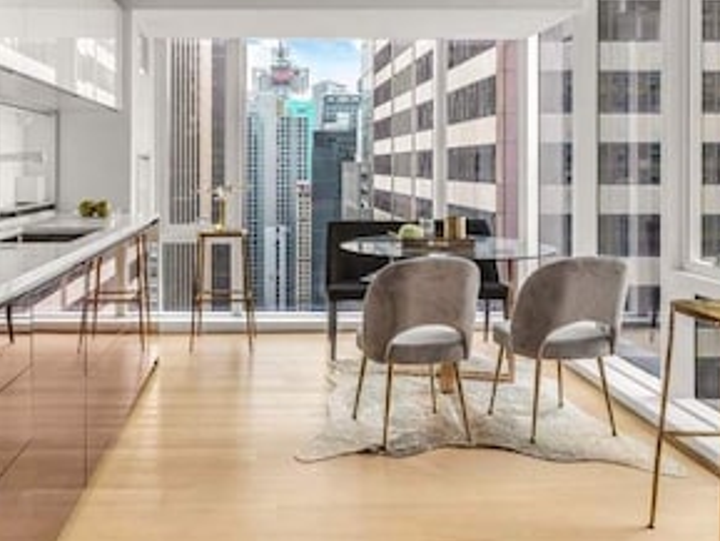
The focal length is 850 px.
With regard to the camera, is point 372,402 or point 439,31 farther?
point 439,31

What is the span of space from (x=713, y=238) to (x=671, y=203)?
269 mm

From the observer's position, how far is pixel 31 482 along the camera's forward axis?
238 cm

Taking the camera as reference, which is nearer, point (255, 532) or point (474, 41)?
point (255, 532)

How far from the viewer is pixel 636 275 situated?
5.06m

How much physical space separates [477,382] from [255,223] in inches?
86.8

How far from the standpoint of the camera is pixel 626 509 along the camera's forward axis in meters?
3.38

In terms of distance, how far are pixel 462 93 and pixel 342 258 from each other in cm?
174

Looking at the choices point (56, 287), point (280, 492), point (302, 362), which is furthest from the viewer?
point (302, 362)

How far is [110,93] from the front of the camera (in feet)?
16.2

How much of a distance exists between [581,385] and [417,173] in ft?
7.47

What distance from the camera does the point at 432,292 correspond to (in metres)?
3.98

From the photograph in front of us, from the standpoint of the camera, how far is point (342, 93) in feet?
21.8

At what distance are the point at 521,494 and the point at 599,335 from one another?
38.8 inches

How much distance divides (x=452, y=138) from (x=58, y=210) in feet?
10.0

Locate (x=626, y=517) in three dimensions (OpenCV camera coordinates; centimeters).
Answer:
(95, 87, 331)

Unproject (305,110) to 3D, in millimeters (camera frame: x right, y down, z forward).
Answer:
(-437, -1267, 6593)

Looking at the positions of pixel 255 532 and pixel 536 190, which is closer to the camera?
pixel 255 532

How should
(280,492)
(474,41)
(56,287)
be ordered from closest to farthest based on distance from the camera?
1. (56,287)
2. (280,492)
3. (474,41)

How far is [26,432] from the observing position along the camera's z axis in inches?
91.0

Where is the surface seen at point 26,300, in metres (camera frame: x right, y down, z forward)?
(-0.91, 0.08, 2.25)

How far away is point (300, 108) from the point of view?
21.6ft

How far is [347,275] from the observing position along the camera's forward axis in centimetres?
592
